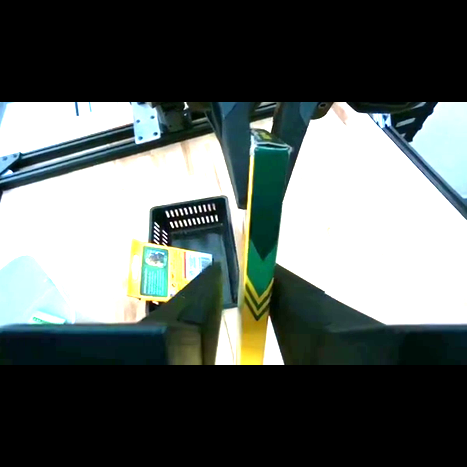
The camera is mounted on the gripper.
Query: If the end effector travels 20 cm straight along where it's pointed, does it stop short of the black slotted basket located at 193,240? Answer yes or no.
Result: yes
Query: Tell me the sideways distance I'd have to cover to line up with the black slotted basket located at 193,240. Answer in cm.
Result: 5.2 cm to the left
